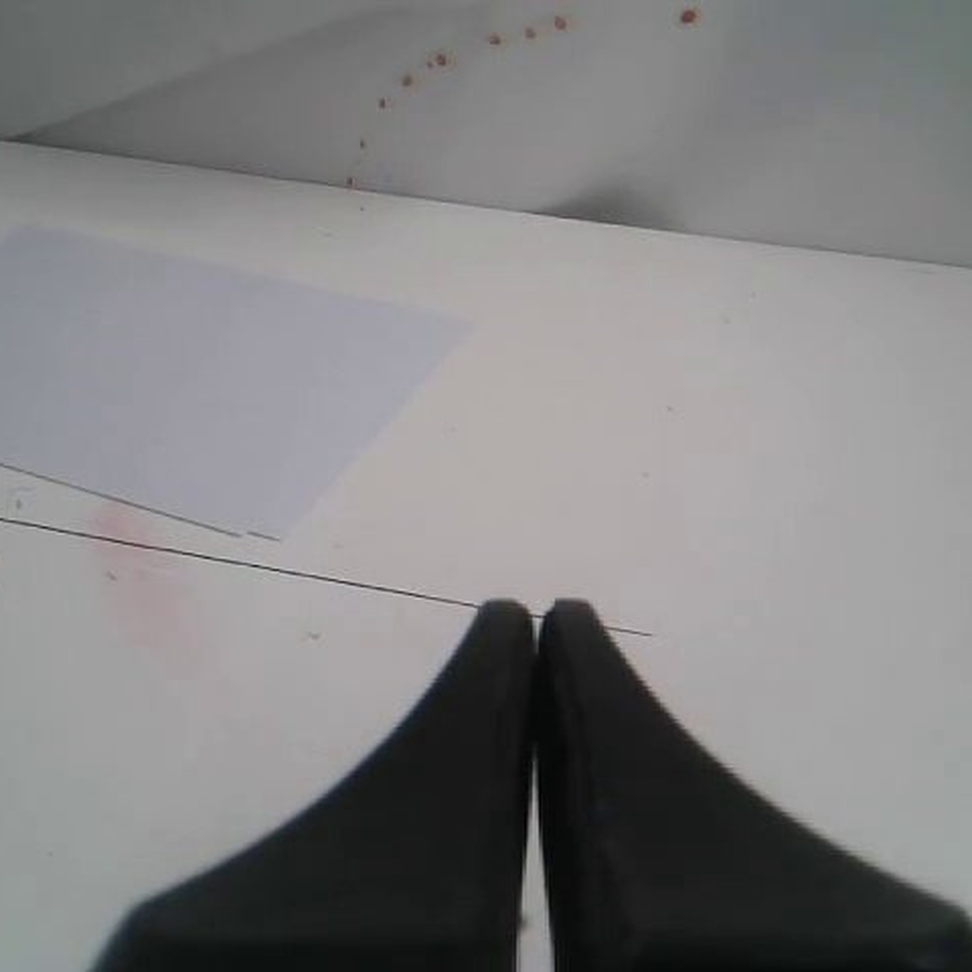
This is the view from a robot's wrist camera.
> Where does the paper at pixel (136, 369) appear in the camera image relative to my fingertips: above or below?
above
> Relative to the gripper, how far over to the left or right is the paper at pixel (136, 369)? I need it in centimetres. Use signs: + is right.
-19.0
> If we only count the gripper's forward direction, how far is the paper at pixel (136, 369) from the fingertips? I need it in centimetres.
38.6
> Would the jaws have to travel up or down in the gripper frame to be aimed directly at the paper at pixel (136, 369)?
down
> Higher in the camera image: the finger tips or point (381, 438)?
point (381, 438)
